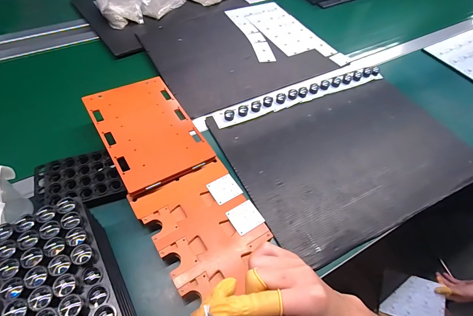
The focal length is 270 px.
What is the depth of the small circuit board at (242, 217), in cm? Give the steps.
Endpoints: (232, 225), (257, 209)
Actual span ≈ 4.7 cm
Span in the image = √((257 - 232)² + (225 - 209)²) = 30 px
Depth = focal length · actual span / span in the image = 270 · 4.7 / 30 = 42.3 cm
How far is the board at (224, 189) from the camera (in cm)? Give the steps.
Endpoints: (212, 196), (236, 183)
Actual span ≈ 4.7 cm
Span in the image = √((236 - 212)² + (196 - 183)²) = 27 px
Depth = focal length · actual span / span in the image = 270 · 4.7 / 27 = 47.0 cm
